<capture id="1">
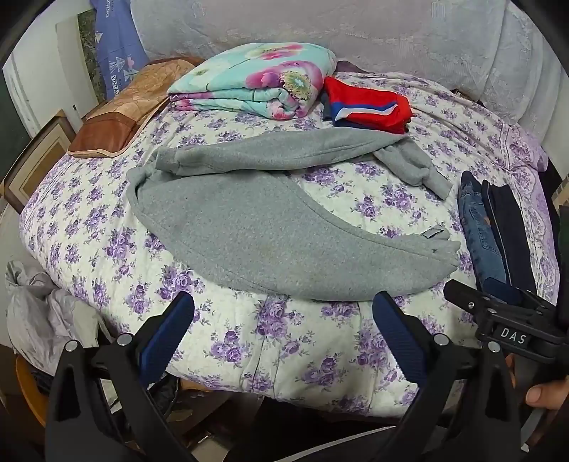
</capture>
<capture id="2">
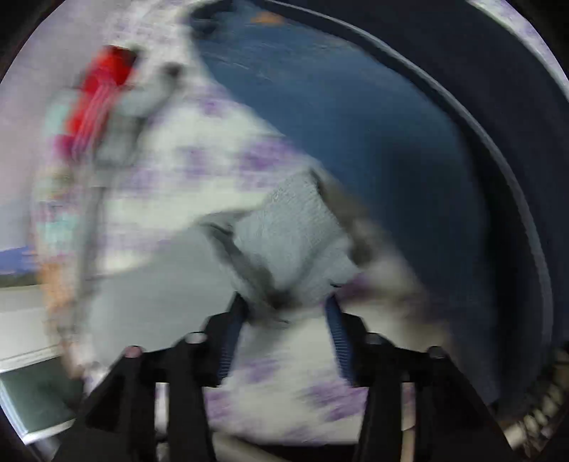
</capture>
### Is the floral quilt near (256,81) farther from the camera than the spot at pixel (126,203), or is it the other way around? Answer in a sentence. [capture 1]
The floral quilt near (256,81) sits farther back.

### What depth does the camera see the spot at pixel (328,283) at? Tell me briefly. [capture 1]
Depth: 26.7 cm.

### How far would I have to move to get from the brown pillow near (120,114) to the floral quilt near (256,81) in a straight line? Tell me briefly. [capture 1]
approx 41.1 cm

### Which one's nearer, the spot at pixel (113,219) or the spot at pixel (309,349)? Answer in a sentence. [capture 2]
The spot at pixel (309,349) is in front.

